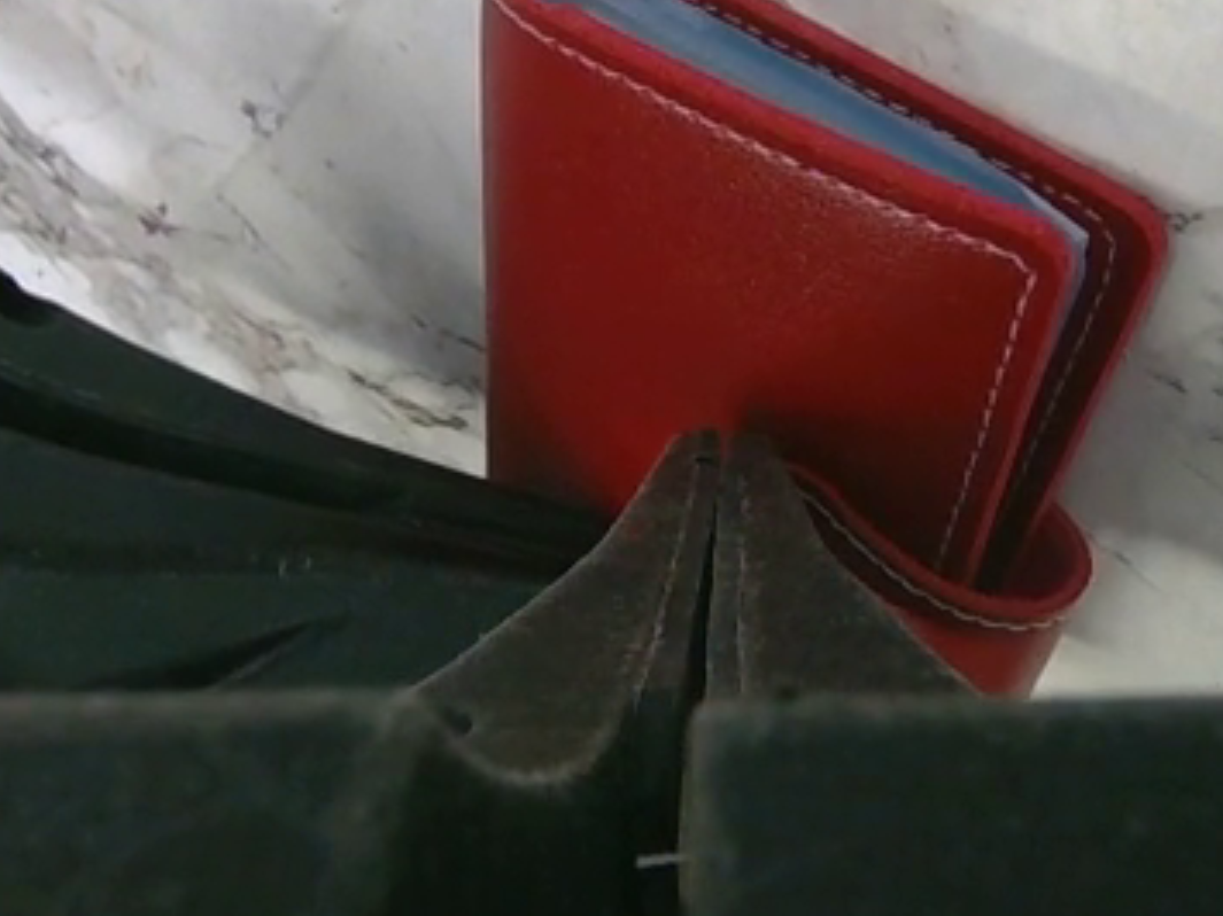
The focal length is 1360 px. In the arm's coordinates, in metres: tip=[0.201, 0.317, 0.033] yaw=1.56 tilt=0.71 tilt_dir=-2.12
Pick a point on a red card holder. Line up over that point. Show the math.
Red card holder: at (711, 259)
Where the gripper would land: (842, 377)
Gap right in the image: about -0.001 m
Gap up in the image: about 0.025 m
Image right, in the arm's axes = (cos(yaw), sin(yaw)) = (cos(1.56), sin(1.56)) = (0.011, 1.000)
Image up, in the arm's axes = (-sin(yaw), cos(yaw)) = (-1.000, 0.011)
Move = gap right * image right + gap up * image up = -0.001 * (0.011, 1.000) + 0.025 * (-1.000, 0.011) = (-0.025, -0.001) m
New position = tip + move = (0.201, 0.317) + (-0.025, -0.001) = (0.176, 0.316) m
Distance to move = sqrt((-0.025)^2 + (-0.001)^2) = 0.025 m
Lined up before the move (within 0.02 m)? 0.025 >= 0.02, so no
